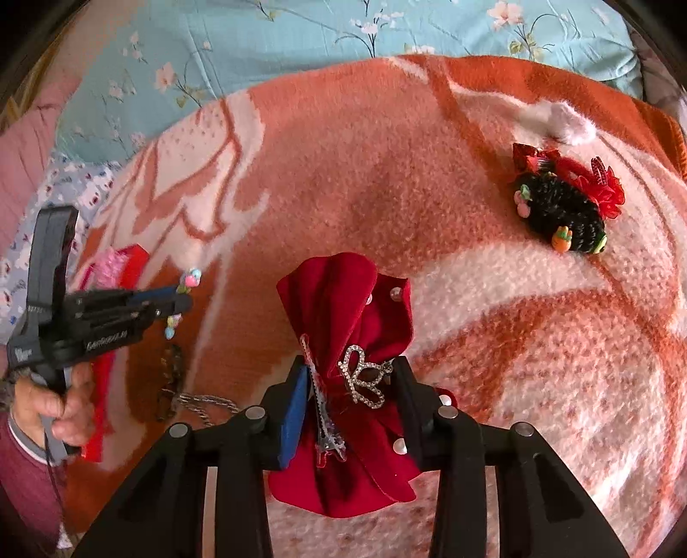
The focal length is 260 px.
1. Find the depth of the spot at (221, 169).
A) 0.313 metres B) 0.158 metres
A
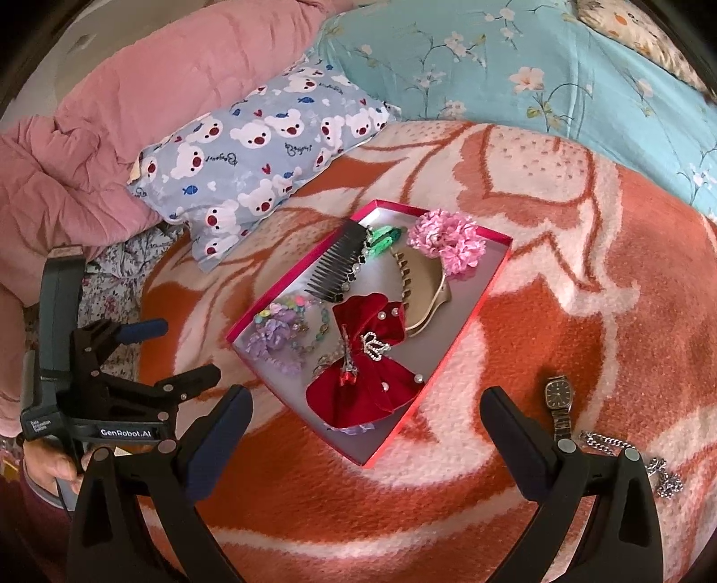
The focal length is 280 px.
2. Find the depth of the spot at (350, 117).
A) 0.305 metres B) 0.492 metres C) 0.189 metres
B
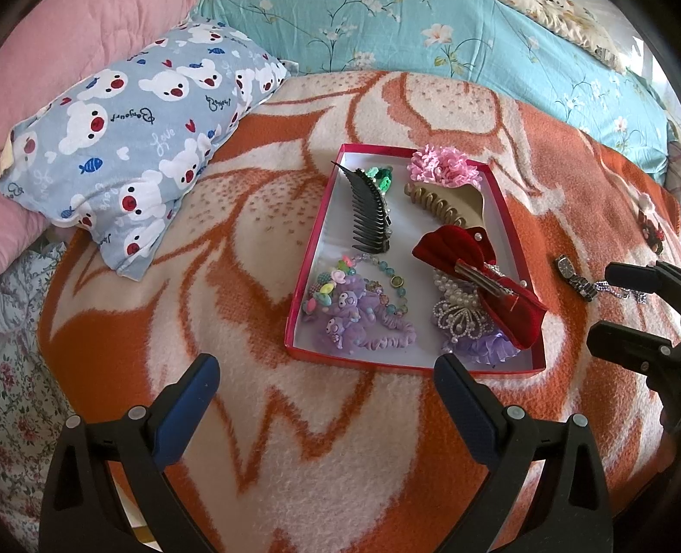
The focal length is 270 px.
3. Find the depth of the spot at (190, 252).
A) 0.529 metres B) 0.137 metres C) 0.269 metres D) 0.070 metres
C
